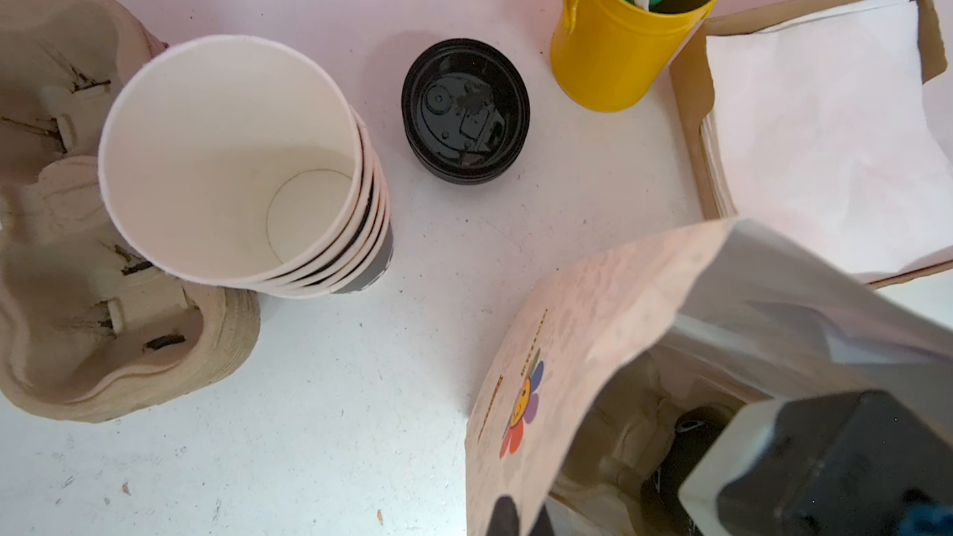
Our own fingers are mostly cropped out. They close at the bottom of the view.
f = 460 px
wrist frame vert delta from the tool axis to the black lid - Up: 1.6 inches.
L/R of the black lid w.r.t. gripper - Left.
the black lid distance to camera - 13.3 inches.
